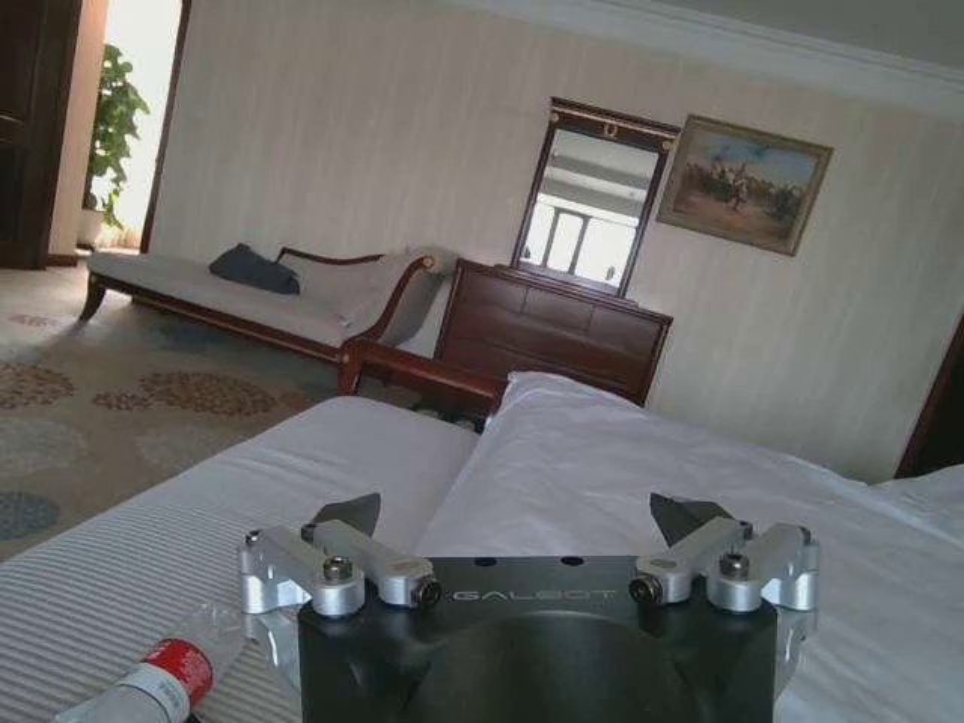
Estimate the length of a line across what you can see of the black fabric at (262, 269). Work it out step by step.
Real size ≈ 44.9 cm
Edges: (219, 257), (297, 279)
Size in the image = √((297 − 219)² + (279 − 257)²) = 81 px
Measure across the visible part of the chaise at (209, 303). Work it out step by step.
Real size ≈ 182.9 cm
Edges: (86, 302), (430, 305)
Size in the image = √((430 − 86)² + (305 − 302)²) = 344 px
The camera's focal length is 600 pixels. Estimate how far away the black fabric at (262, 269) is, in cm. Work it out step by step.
Depth = focal length × real size / size in the image = 600 × 44.9 / 81 = 332.6 cm
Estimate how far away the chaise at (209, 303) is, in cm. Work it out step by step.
Depth = focal length × real size / size in the image = 600 × 182.9 / 344 = 319.0 cm
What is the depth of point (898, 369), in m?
3.342
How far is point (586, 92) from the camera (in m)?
3.374
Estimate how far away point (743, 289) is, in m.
3.406
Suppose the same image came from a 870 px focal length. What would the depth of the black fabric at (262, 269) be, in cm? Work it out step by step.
Depth = focal length × real size / size in the image = 870 × 44.9 / 81 = 482.3 cm
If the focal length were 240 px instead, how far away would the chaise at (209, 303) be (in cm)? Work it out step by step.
Depth = focal length × real size / size in the image = 240 × 182.9 / 344 = 127.6 cm
